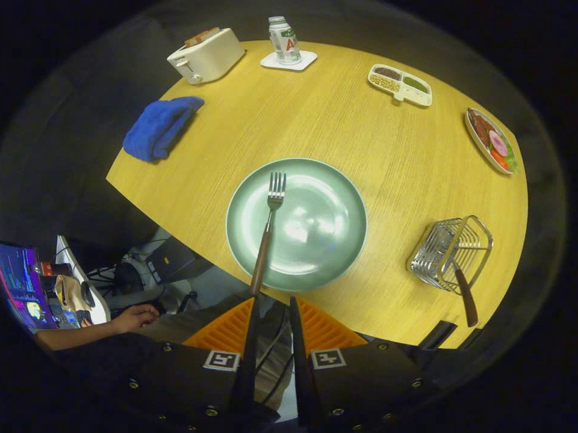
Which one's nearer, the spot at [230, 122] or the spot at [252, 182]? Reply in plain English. Out of the spot at [230, 122] and the spot at [252, 182], closest to the camera is the spot at [252, 182].
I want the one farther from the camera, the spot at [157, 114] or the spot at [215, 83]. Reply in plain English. From the camera's viewpoint, the farther of the spot at [157, 114] and the spot at [215, 83] is the spot at [215, 83].
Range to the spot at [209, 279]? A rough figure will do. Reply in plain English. The spot at [209, 279] sits 114 centimeters from the camera.
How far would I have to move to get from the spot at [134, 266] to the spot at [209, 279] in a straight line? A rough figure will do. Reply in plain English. The estimated distance from the spot at [209, 279] to the spot at [134, 266] is 72 centimeters.
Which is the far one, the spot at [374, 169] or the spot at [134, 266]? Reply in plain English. Of the spot at [374, 169] and the spot at [134, 266], the more remote from the camera is the spot at [134, 266].
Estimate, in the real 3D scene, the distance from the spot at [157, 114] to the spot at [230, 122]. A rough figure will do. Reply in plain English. Taking depth into account, the spot at [157, 114] and the spot at [230, 122] are 19 centimeters apart.
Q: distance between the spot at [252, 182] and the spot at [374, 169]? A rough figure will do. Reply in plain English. Going straight from the spot at [252, 182] to the spot at [374, 169] covers 20 centimeters.
